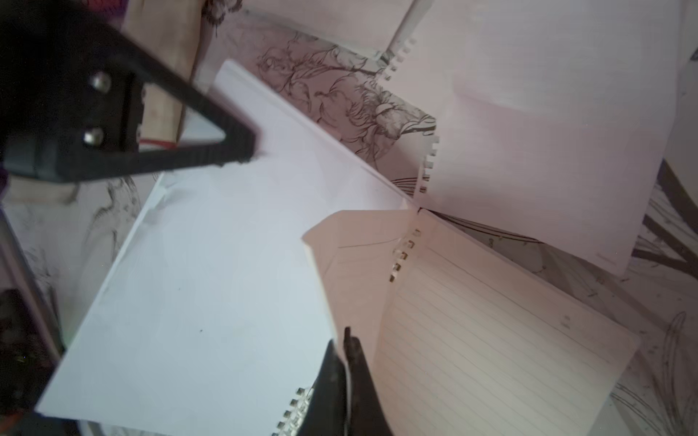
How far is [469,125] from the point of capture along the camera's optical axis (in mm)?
194

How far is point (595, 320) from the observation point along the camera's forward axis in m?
0.16

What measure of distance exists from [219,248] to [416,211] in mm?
143

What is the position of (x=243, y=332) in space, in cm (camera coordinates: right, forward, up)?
(-6.8, 16.8, -7.6)

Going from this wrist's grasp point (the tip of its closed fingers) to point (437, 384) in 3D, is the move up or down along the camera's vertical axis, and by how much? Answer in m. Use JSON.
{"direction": "down", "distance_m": 0.063}

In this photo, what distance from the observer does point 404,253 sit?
19.4 centimetres

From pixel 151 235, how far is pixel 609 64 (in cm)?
32.2

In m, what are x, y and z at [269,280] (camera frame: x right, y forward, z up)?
(-0.048, 0.161, -0.041)

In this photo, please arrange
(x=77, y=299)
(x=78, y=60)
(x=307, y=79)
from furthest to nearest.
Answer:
(x=77, y=299), (x=307, y=79), (x=78, y=60)

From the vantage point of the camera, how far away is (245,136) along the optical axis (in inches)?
5.05

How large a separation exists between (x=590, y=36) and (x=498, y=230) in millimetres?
151

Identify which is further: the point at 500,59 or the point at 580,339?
the point at 500,59

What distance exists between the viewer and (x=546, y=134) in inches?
7.08

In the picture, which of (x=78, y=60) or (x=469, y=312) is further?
(x=469, y=312)

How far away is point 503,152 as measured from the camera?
0.18 m

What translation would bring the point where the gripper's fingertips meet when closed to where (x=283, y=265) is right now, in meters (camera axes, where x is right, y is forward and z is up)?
(-0.039, 0.065, 0.020)

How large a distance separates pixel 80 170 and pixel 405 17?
0.848ft

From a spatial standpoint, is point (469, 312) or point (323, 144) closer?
point (323, 144)

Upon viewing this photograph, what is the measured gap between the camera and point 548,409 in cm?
15.6

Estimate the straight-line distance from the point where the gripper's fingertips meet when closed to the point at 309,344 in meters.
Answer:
0.10

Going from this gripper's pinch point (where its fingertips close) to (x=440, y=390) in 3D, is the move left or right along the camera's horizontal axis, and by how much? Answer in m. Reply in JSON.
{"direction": "right", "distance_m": 0.068}

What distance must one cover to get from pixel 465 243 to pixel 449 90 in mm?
119

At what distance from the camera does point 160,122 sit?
26.7cm

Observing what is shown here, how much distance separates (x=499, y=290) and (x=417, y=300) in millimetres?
57

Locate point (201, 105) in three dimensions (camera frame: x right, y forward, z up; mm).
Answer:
(-66, 115, 47)

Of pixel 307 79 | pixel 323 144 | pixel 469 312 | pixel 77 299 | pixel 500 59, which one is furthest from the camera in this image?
pixel 77 299

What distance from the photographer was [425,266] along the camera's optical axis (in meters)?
0.19
